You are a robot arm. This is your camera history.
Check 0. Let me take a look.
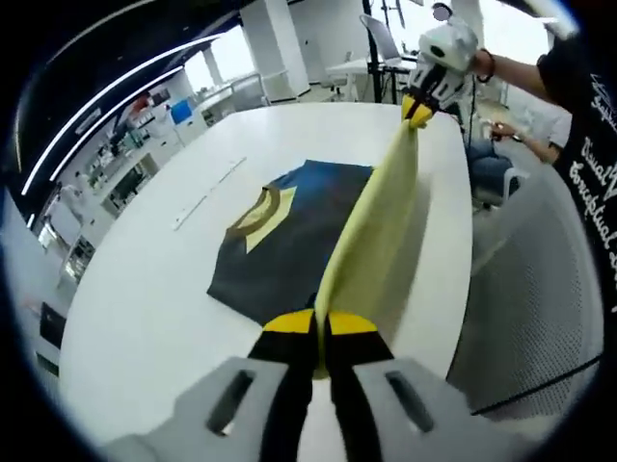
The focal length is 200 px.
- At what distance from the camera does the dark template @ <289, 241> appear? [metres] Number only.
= 0.313
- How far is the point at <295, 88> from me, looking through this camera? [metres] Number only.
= 3.382
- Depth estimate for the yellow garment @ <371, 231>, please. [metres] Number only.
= 0.169
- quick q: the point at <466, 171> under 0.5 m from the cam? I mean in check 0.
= Yes
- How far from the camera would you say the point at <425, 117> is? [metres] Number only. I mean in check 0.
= 0.244
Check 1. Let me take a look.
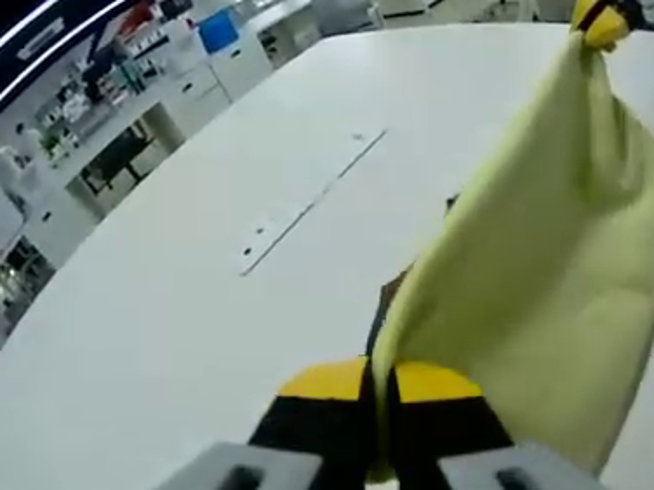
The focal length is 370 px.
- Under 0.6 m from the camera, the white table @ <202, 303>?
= Yes
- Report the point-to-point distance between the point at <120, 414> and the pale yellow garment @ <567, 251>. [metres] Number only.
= 0.486
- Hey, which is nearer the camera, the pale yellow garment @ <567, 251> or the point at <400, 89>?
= pale yellow garment @ <567, 251>
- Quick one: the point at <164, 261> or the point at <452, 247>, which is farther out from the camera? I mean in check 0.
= point at <164, 261>
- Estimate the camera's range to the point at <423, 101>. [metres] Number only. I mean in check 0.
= 0.236
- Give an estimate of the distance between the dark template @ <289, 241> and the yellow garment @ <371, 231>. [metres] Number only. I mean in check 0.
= 0.169
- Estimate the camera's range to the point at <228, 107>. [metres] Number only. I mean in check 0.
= 2.444
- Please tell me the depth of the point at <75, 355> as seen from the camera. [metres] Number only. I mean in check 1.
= 0.495
